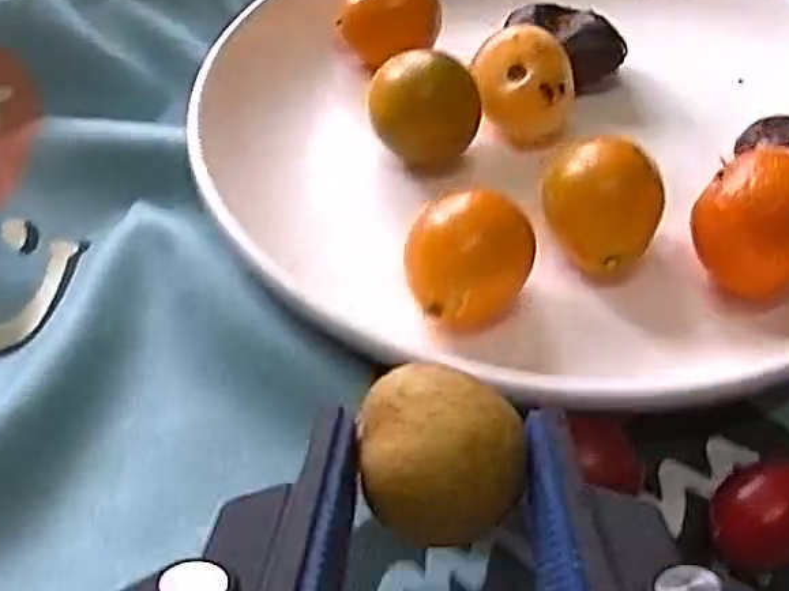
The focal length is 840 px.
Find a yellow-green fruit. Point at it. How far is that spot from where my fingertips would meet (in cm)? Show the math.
Where the fingertips would meet: at (434, 432), depth ≈ 13.1 cm
Yellow-green fruit: at (439, 435), depth ≈ 12.4 cm
Forward = object depth − fingertip depth = 12.4 − 13.1 = -0.7 cm
Right of the fingertips ≈ 0.1 cm
Down from the fingertips ≈ -0.1 cm
Distance = √(forward² + right² + down²) = √((-0.7)² + 0.1² + (-0.1)²) = 0.7 cm
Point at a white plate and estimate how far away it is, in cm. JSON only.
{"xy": [296, 177], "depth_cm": 27.7}
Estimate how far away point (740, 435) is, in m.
0.22
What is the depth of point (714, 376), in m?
0.19
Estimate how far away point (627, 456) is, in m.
0.19
